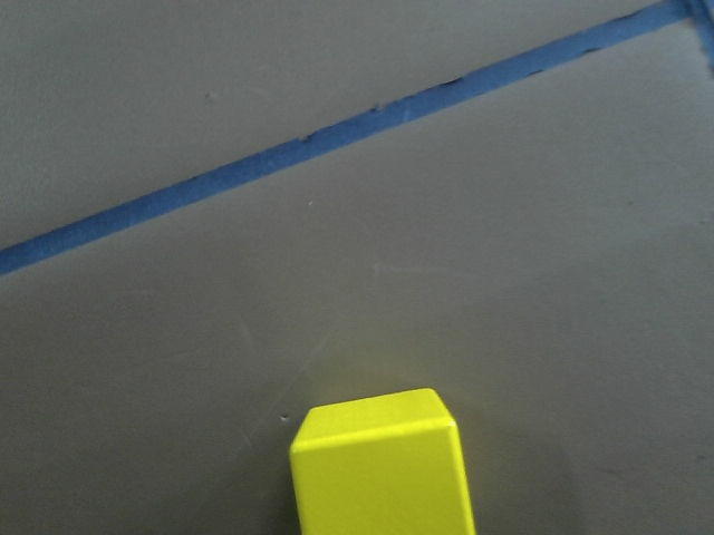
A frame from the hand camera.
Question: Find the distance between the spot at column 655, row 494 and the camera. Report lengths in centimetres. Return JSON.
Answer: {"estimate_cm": 19.5}

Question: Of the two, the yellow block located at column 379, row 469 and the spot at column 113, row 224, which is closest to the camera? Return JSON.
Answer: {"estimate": "yellow block located at column 379, row 469"}

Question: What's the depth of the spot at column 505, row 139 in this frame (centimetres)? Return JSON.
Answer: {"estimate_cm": 20.2}

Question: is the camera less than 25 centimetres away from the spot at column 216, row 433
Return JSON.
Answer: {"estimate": true}

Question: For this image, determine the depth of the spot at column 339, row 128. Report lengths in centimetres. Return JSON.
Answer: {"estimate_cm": 20.3}

